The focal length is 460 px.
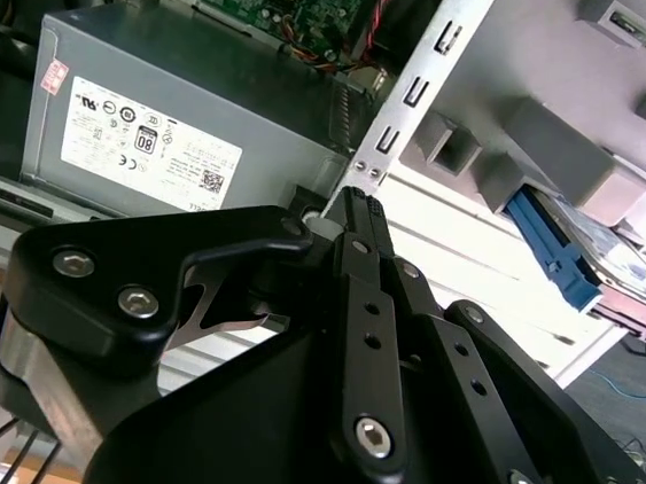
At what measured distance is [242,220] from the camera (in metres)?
0.109

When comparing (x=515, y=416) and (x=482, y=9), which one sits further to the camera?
(x=482, y=9)

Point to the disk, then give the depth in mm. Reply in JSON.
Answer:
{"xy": [599, 258], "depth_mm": 268}

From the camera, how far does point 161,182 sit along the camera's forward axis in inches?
8.56

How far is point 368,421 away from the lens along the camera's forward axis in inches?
2.60

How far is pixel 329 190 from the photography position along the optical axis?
21.4 cm

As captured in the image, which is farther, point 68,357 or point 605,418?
point 605,418

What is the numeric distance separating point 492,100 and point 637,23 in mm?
96

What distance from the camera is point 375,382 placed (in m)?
0.074

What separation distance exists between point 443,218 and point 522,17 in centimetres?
16.5

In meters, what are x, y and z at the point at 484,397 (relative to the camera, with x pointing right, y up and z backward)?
(0.029, -0.028, -0.081)

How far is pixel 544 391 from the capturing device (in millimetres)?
95

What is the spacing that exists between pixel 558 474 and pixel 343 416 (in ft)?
0.161

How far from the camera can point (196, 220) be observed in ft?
0.330

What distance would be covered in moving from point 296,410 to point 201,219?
49mm

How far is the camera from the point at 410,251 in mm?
421

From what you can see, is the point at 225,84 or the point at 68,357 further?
the point at 225,84

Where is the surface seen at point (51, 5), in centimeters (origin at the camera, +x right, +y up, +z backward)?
(-18.9, 16.5, -31.4)
